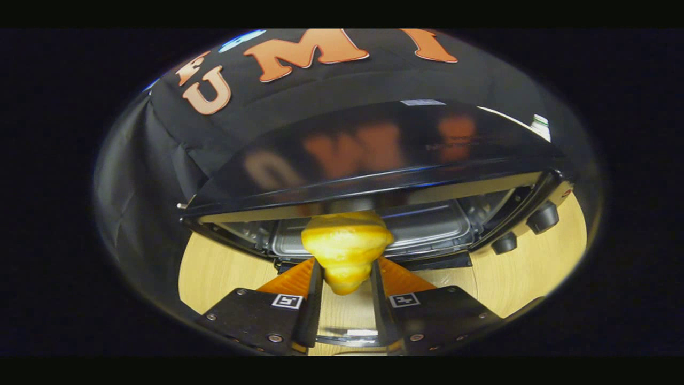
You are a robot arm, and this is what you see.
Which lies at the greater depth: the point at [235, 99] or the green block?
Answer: I can't spot any green block.
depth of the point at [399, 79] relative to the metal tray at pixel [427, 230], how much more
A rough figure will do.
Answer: 0.25 meters
